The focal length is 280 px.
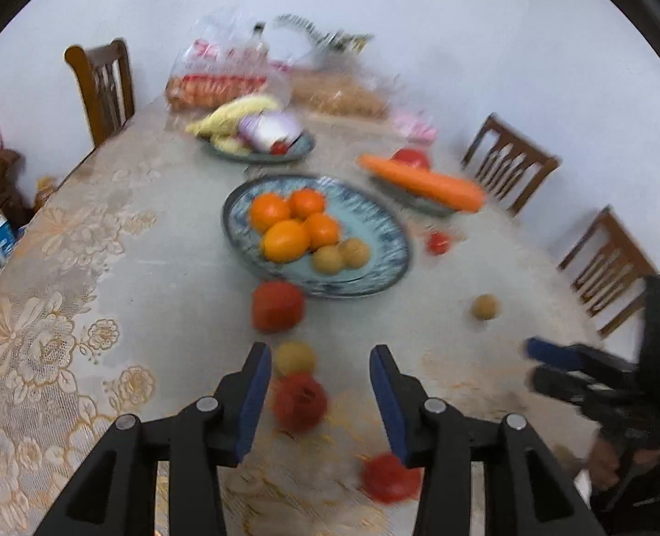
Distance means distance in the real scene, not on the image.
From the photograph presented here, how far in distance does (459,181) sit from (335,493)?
0.378m

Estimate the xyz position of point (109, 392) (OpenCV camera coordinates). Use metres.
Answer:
(-0.128, 0.071, 0.115)

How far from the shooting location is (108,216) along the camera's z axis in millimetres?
209

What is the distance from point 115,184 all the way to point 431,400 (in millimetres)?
352

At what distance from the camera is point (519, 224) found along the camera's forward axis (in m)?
0.500

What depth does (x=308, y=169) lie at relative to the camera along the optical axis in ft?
1.203

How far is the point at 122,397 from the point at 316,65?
794 millimetres

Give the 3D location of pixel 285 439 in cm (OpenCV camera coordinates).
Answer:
(-2.4, 9.4, 13.3)

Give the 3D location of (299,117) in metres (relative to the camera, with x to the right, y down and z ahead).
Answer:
(-0.064, -0.331, 0.554)

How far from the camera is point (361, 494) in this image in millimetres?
118

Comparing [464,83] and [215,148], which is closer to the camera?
[215,148]

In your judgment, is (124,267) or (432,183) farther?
(432,183)

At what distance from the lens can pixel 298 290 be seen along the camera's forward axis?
0.583 feet

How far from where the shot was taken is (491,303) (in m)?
0.234

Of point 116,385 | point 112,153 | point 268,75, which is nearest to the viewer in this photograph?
point 116,385

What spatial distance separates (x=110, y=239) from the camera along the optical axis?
192 mm

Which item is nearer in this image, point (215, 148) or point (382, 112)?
point (215, 148)

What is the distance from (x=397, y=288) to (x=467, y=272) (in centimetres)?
11.4

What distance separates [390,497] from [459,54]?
161.0 centimetres

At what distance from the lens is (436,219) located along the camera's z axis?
1.211ft

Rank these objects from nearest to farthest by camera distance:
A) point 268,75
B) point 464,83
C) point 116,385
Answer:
point 116,385 < point 268,75 < point 464,83

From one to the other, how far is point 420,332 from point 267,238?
0.460 ft

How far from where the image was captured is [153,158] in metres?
0.301
